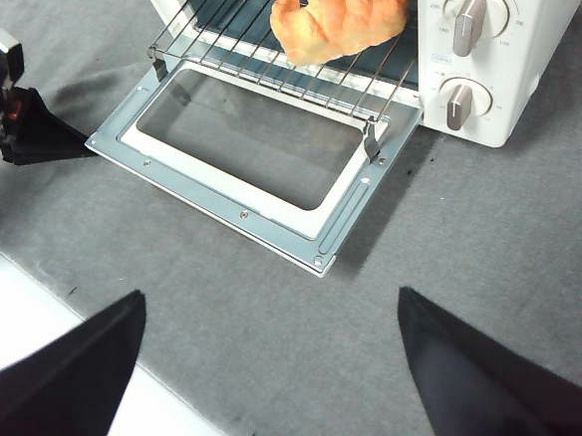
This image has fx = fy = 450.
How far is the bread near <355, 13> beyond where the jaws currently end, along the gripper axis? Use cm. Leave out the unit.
25.9
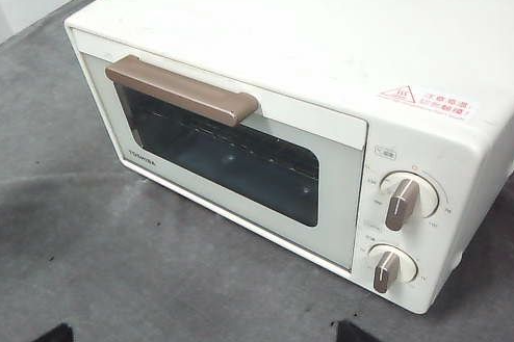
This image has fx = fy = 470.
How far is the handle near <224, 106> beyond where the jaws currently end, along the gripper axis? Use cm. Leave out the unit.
23.3
